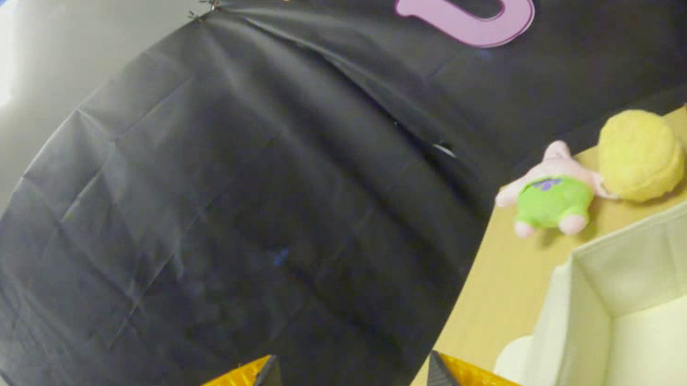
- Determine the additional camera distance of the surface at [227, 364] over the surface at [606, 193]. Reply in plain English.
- It's 28.6 cm farther away.
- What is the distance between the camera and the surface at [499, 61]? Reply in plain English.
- The camera is 66.9 cm from the surface at [499, 61].
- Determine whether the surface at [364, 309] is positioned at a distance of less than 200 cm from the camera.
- Yep.
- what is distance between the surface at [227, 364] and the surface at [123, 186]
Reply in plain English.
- ~66.4 cm
